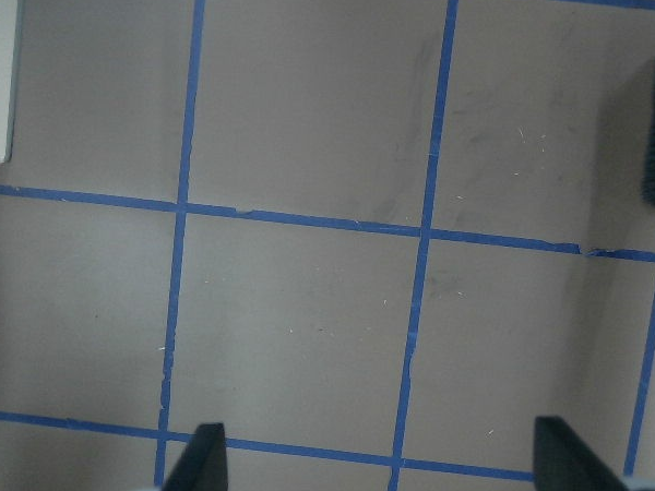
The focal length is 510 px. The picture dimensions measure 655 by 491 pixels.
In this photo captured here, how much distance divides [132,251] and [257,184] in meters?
0.143

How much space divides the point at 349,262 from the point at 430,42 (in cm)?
22.6

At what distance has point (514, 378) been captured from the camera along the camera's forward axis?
506mm

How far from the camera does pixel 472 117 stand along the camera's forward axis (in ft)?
1.600

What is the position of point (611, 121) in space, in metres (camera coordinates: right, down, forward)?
(0.273, -0.119, 0.481)

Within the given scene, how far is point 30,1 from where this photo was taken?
19.67 inches

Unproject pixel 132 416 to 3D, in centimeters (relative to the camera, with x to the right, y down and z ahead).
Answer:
(-20.2, 17.7, 52.8)

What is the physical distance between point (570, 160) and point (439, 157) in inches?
4.98

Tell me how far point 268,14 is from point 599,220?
14.91 inches

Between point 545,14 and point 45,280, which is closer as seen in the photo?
point 545,14

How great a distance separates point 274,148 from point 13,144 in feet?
0.860

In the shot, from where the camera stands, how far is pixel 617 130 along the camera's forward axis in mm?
482

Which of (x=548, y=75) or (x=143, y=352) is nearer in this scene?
(x=548, y=75)

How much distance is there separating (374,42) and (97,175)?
0.302m

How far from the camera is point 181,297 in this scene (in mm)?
515

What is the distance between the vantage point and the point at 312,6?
19.15 inches

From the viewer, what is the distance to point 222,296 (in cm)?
51.3

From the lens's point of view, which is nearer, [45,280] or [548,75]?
[548,75]

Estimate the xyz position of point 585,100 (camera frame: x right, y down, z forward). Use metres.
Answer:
(0.247, -0.139, 0.481)

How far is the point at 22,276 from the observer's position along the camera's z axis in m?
0.522

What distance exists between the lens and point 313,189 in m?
0.500
